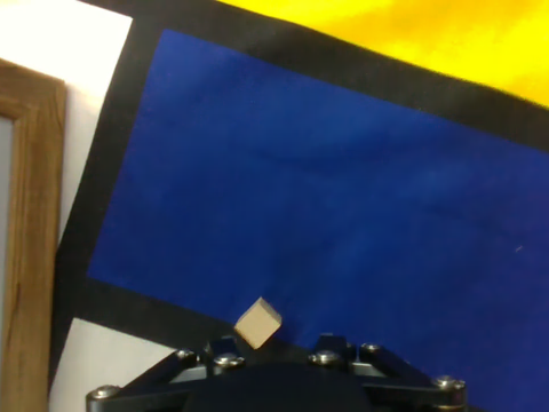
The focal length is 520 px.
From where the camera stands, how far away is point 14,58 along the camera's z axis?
0.320 meters

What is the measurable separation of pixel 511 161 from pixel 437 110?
0.055 meters

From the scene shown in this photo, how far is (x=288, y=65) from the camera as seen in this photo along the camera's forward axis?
316 mm

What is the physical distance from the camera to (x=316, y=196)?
0.318 m

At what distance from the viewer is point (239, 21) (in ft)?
1.036

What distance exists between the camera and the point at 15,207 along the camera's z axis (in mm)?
294

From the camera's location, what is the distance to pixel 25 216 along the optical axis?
0.983 feet

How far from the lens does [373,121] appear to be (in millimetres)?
316

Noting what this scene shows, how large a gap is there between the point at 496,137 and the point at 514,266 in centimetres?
7.9

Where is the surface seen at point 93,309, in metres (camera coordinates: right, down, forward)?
(-0.112, 0.064, 0.323)

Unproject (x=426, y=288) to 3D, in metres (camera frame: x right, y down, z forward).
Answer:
(0.093, 0.051, 0.317)

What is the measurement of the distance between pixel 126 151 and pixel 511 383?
27.6 cm

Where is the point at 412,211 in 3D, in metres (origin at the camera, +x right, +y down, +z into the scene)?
(0.085, 0.003, 0.317)

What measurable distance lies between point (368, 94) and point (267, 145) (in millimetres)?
70

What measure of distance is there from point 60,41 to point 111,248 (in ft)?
0.427

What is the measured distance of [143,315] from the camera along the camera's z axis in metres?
0.323

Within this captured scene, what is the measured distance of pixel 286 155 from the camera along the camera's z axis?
0.318 m

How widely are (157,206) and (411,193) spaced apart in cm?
15.7
